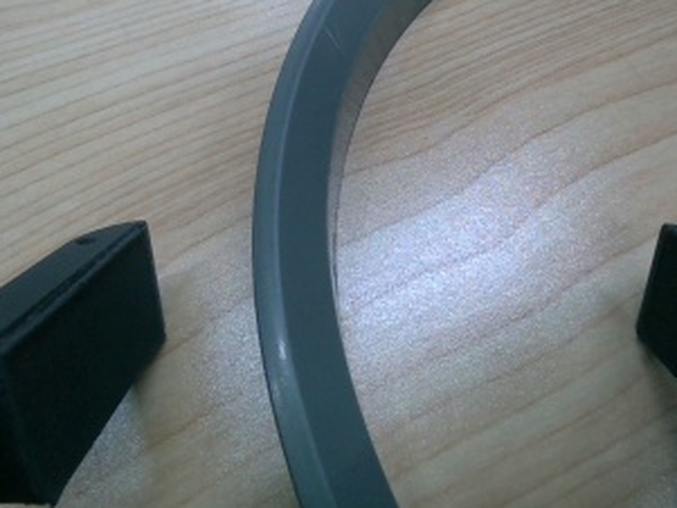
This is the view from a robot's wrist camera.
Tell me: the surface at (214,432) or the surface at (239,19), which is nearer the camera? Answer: Closer: the surface at (214,432)
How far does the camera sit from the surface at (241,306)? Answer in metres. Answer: It's roughly 0.099 m from the lens.
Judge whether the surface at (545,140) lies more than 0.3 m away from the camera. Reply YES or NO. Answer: NO.
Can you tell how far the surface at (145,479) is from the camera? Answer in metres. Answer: It's 0.088 m away.
